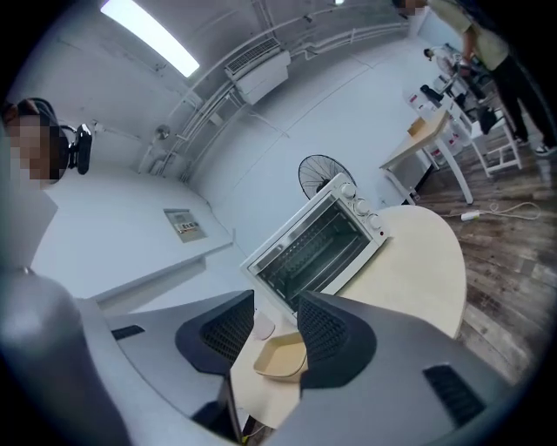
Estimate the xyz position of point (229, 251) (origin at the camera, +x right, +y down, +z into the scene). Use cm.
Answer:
(-70.5, 37.4, 188.0)

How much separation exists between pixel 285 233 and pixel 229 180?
199.9 cm

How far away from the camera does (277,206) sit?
1.90m

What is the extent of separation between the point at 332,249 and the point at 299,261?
174 millimetres

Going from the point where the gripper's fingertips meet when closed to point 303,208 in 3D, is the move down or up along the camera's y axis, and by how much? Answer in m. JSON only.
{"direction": "up", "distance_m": 0.102}

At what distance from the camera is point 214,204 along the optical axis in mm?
2112

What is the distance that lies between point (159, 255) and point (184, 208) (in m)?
0.89

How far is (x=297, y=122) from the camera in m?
1.72

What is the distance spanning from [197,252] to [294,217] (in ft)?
4.48

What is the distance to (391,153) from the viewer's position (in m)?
1.46

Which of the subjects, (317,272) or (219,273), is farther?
(219,273)

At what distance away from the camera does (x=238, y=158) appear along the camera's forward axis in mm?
1964

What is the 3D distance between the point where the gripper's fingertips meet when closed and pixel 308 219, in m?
0.28

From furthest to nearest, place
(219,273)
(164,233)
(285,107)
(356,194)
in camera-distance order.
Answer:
(285,107) → (219,273) → (164,233) → (356,194)

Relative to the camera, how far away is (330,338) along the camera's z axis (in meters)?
0.06

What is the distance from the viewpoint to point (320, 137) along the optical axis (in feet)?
5.48

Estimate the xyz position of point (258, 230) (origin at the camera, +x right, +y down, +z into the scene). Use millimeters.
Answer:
(-271, 65, 1987)

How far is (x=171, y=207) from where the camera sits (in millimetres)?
1429

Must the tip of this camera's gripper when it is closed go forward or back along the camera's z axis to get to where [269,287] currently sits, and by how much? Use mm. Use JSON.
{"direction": "forward", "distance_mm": 252}

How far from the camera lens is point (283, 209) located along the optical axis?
6.190ft

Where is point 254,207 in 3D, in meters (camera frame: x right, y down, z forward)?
(-0.337, -0.280, 1.974)

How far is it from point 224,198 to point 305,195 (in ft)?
4.20

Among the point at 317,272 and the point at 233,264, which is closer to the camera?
the point at 317,272

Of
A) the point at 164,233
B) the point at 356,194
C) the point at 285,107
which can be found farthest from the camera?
the point at 285,107

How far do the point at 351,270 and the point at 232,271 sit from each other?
1.61 meters

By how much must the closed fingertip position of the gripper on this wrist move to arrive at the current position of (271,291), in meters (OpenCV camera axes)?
(-0.009, 0.133, 0.247)

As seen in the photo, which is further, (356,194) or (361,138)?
(361,138)
